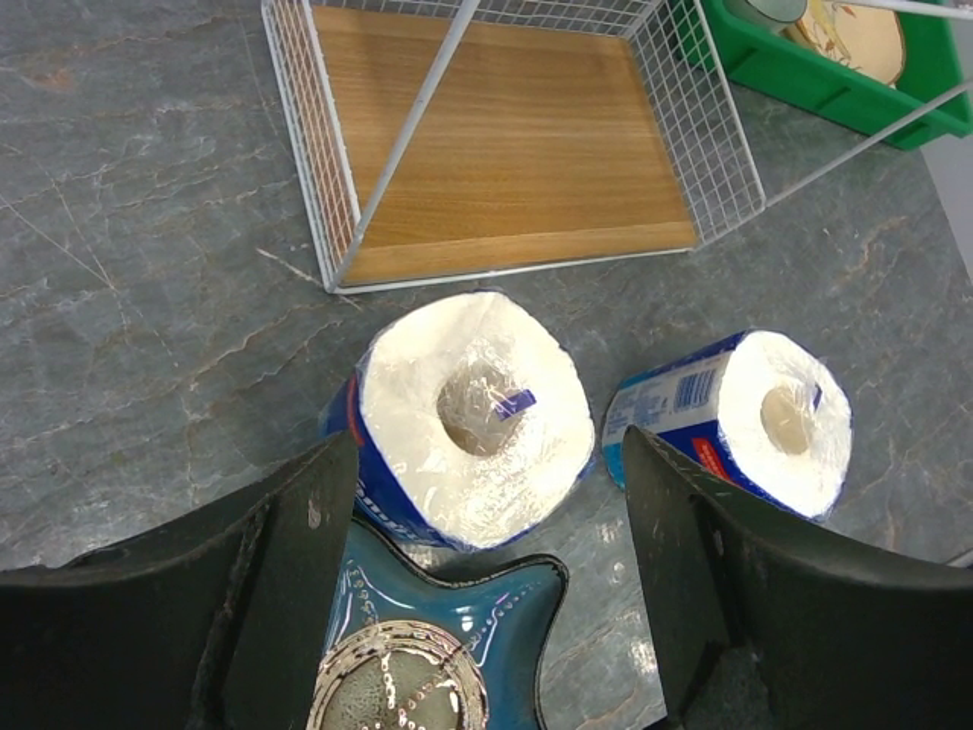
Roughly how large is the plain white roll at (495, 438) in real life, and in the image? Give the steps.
Actual size: about 10.2 cm
Edges: (416, 310), (543, 516)
Apparent size = sqrt((543 - 416)^2 + (516 - 310)^2) = 242 px
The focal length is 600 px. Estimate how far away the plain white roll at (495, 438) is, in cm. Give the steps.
Depth = focal length * actual size / apparent size = 600 * 10.2 / 242 = 25.3 cm
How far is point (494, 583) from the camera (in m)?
0.319
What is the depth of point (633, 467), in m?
0.137
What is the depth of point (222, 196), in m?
0.341
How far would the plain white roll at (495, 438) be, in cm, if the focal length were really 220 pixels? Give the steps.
Depth = focal length * actual size / apparent size = 220 * 10.2 / 242 = 9.3 cm
